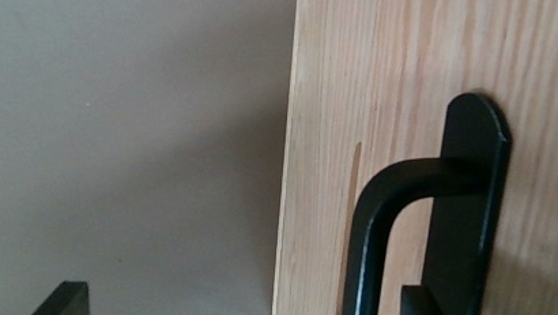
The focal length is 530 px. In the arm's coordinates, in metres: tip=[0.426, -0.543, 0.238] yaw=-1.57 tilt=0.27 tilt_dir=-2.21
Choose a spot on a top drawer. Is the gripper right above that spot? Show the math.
Top drawer: pixel (549, 116)
Going straight down, the gripper lands at: (190, 69)
Gap right in the image: about 0.068 m
Gap up in the image: about 0.058 m, ignoring height (the point only appears below the landing spot because of the viewpoint)
Image right, in the arm's axes = (cos(yaw), sin(yaw)) = (cos(-1.57), sin(-1.57)) = (0.001, -1.000)
Image up, in the arm's axes = (-sin(yaw), cos(yaw)) = (1.000, 0.001)
Move = gap right * image right + gap up * image up = 0.068 * (0.001, -1.000) + 0.058 * (1.000, 0.001) = (0.058, -0.068) m
Goal = tip + move = (0.426, -0.543) + (0.058, -0.068) = (0.484, -0.611) m
Length of the move = sqrt(0.058^2 + (-0.068)^2) = 0.089 m
Lined up (within 0.02 m)? 0.089 >= 0.02, so no
